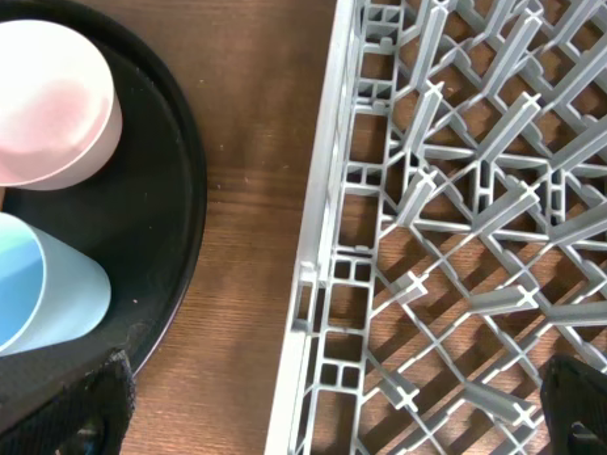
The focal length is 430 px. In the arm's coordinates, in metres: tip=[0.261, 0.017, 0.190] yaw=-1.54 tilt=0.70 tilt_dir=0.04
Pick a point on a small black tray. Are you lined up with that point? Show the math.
Small black tray: pixel (127, 217)
Where the gripper would land if it went straight down: (335, 350)
Gap right in the picture: about -0.153 m
Gap up in the picture: about 0.093 m
Picture right, in the arm's axes = (cos(yaw), sin(yaw)) = (cos(-1.54), sin(-1.54)) = (0.031, -1.000)
Picture up, in the arm's axes = (-sin(yaw), cos(yaw)) = (1.000, 0.031)
Move = gap right * picture right + gap up * picture up = -0.153 * (0.031, -1.000) + 0.093 * (1.000, 0.031) = (0.088, 0.156) m
Target = tip + move = (0.261, 0.017) + (0.088, 0.156) = (0.349, 0.173) m
Length of the move = sqrt(0.088^2 + 0.156^2) = 0.179 m
Lined up (within 0.02 m)? 0.179 >= 0.02, so no
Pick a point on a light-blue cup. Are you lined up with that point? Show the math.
Light-blue cup: pixel (13, 293)
Where the gripper would land if it went straight down: (335, 350)
Gap right in the picture: about -0.206 m
Gap up in the picture: about 0.034 m
Picture right, in the arm's axes = (cos(yaw), sin(yaw)) = (cos(-1.54), sin(-1.54)) = (0.031, -1.000)
Picture up, in the arm's axes = (-sin(yaw), cos(yaw)) = (1.000, 0.031)
Move = gap right * picture right + gap up * picture up = -0.206 * (0.031, -1.000) + 0.034 * (1.000, 0.031) = (0.028, 0.207) m
Target = tip + move = (0.261, 0.017) + (0.028, 0.207) = (0.289, 0.224) m
Length of the move = sqrt(0.028^2 + 0.207^2) = 0.209 m
Lined up (within 0.02 m)? 0.209 >= 0.02, so no
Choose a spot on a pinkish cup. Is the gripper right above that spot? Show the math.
Pinkish cup: pixel (19, 106)
Where the gripper would land if it went straight down: (335, 350)
Gap right in the picture: about -0.243 m
Gap up in the picture: about 0.177 m
Picture right, in the arm's axes = (cos(yaw), sin(yaw)) = (cos(-1.54), sin(-1.54)) = (0.031, -1.000)
Picture up, in the arm's axes = (-sin(yaw), cos(yaw)) = (1.000, 0.031)
Move = gap right * picture right + gap up * picture up = -0.243 * (0.031, -1.000) + 0.177 * (1.000, 0.031) = (0.169, 0.248) m
Target = tip + move = (0.261, 0.017) + (0.169, 0.248) = (0.430, 0.265) m
Length of the move = sqrt(0.169^2 + 0.248^2) = 0.300 m
Lined up (within 0.02 m)? 0.300 >= 0.02, so no
